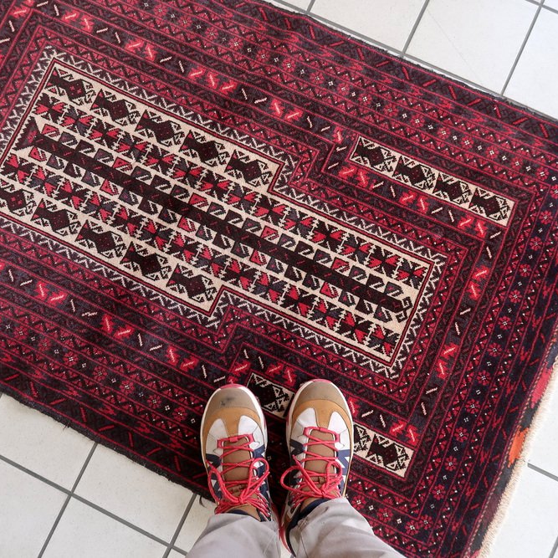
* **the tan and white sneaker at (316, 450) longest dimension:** 0.277 meters.
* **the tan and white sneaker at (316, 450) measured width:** 0.101 meters.
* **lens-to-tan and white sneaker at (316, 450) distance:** 1.025 meters.
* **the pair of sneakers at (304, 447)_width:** 0.238 meters.
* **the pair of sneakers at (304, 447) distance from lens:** 1.026 meters.
